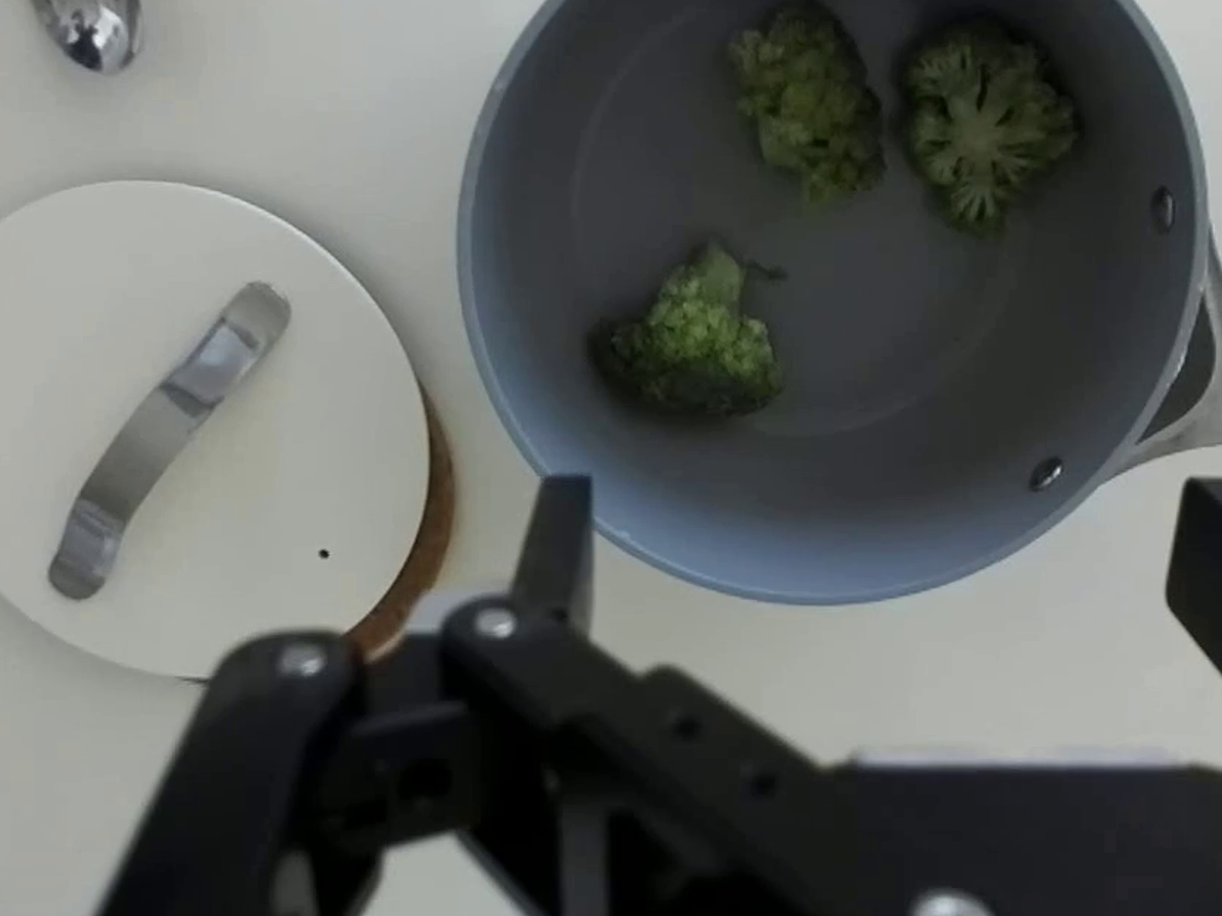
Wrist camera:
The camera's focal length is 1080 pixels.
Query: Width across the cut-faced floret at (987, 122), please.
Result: 5.0cm
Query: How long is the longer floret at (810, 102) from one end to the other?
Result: 6.3cm
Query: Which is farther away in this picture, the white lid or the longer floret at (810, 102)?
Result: the white lid
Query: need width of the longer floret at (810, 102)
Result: 4.0cm
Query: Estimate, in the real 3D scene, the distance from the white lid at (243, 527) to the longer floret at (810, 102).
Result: 27.0cm
